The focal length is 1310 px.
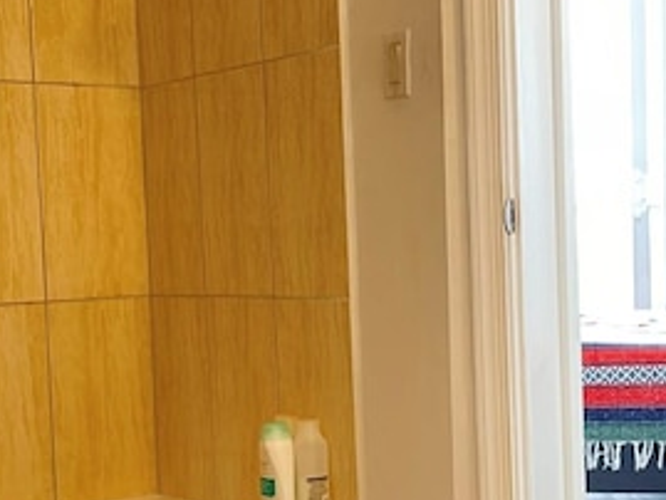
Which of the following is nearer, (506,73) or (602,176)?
(506,73)

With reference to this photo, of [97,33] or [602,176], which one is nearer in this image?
[97,33]

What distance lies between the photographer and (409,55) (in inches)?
89.4

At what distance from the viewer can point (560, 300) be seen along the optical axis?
2.83 m

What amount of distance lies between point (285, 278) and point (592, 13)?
13.2 feet

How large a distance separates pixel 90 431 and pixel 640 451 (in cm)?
167

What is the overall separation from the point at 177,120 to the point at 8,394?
668 millimetres

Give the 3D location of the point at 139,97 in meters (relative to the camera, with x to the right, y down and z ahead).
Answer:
(-0.42, -0.33, 2.92)

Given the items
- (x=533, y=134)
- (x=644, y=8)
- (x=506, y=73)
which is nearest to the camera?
(x=506, y=73)

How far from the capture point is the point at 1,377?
106 inches

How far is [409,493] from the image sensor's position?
2.30 meters

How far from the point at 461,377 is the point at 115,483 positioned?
1004mm

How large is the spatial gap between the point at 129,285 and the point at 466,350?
973mm

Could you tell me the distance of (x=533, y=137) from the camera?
8.57 feet

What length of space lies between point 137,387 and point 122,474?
0.63ft

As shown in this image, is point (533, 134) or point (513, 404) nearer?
point (513, 404)

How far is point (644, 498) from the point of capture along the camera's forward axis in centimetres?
428

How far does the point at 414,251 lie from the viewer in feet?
7.45

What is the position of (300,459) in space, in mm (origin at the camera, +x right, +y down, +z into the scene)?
(-59, 387, 2415)

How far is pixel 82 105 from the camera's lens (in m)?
2.84

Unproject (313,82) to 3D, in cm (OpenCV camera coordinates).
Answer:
(-4, -31, 245)

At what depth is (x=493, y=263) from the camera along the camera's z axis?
85.3 inches

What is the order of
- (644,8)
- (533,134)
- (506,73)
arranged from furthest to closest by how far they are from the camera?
(644,8) > (533,134) > (506,73)
